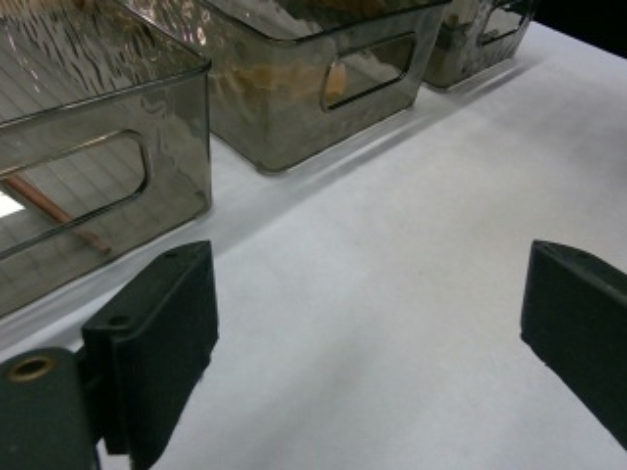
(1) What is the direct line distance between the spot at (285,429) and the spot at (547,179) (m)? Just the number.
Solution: 0.238
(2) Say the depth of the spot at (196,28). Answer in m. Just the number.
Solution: 0.219
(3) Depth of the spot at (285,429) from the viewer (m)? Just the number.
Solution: 0.150
